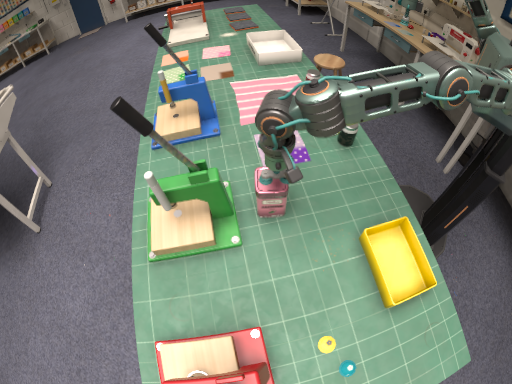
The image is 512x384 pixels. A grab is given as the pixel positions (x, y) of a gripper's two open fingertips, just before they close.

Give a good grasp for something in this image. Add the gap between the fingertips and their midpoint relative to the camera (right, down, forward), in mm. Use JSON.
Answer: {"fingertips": [[344, 354], [350, 381]], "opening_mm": 68, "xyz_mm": [198, 384, 437]}

